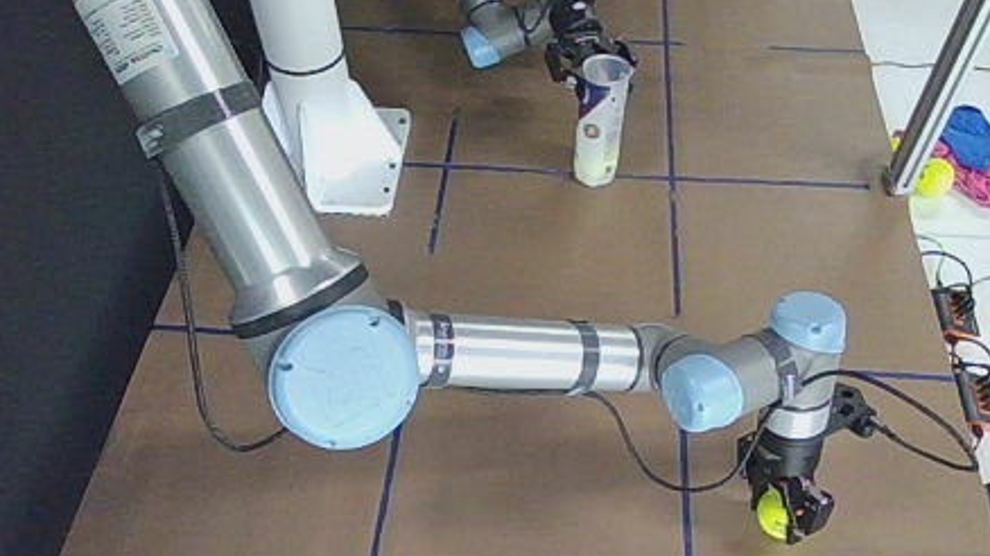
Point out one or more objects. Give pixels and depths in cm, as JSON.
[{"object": "blue cloth", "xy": [968, 132], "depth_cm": 167.9}]
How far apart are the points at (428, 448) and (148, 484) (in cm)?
37.6
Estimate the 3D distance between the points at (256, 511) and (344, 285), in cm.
56.6
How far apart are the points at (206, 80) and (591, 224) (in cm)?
88.7
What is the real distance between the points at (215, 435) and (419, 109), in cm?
74.4
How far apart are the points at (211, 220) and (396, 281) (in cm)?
70.9
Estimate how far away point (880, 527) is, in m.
1.084
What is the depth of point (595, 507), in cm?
110.0
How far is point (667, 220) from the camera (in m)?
1.403
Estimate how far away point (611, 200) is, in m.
1.427
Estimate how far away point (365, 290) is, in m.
0.656
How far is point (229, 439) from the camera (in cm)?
115.1
